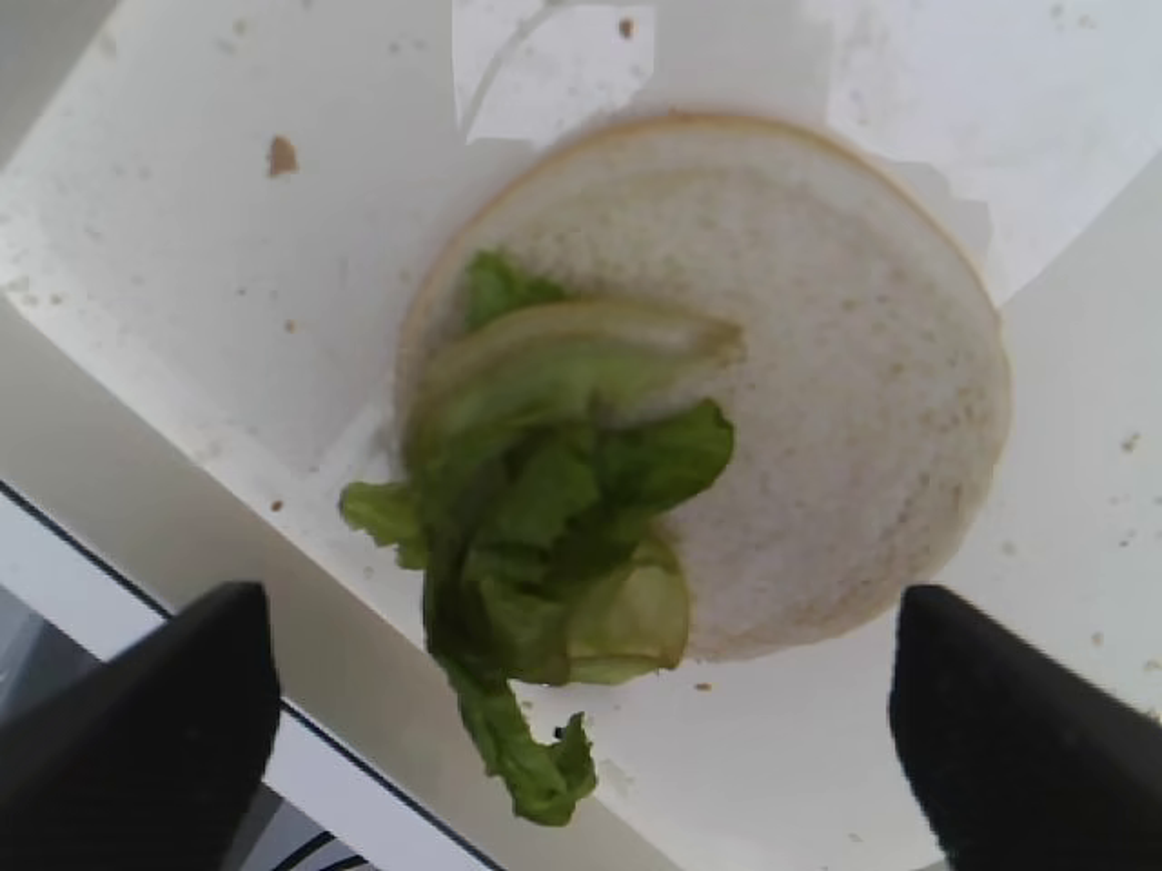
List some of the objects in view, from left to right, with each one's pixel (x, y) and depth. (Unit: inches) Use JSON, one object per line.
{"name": "brown crumb", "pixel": [282, 153], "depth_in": 5.7}
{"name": "green lettuce leaf", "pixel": [387, 512], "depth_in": 6.0}
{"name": "green lettuce leaf", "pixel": [496, 287], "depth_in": 5.3}
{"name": "green lettuce leaf", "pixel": [630, 623], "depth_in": 5.9}
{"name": "green lettuce leaf", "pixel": [658, 467], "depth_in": 5.2}
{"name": "round white tortilla", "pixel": [866, 400], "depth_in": 5.4}

